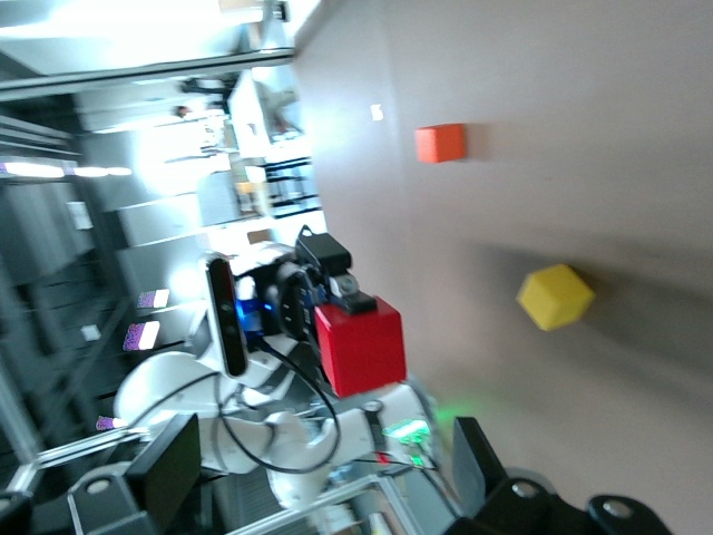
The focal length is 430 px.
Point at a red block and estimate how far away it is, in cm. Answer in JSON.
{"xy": [360, 344], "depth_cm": 27.4}
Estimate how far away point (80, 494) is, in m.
0.10
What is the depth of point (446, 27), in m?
0.60
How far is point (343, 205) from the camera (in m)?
1.28
